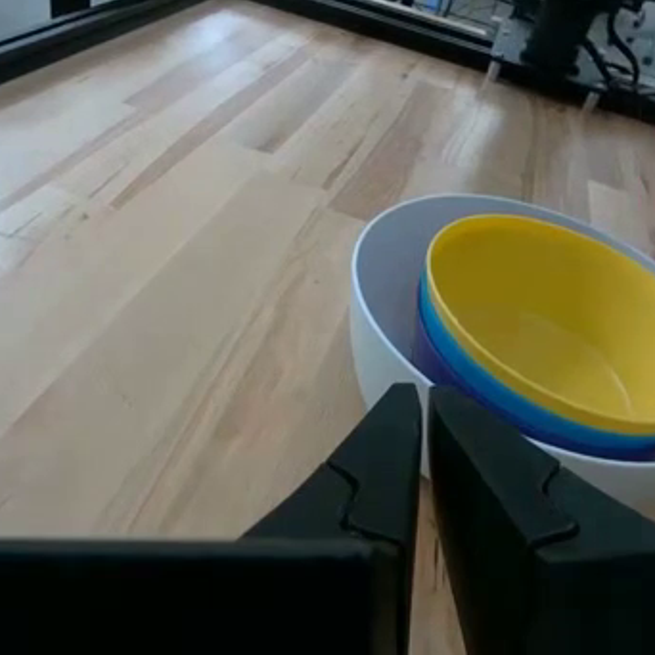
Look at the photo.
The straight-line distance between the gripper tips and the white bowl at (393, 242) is 16.6 centimetres.
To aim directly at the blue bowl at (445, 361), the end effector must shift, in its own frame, down.
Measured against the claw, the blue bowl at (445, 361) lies right.
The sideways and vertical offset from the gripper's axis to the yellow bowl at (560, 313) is 8.1 centimetres to the right and 4.5 centimetres down.
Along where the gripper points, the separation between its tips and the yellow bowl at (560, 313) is 18.7 centimetres.
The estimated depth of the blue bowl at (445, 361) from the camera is 21.2 centimetres.
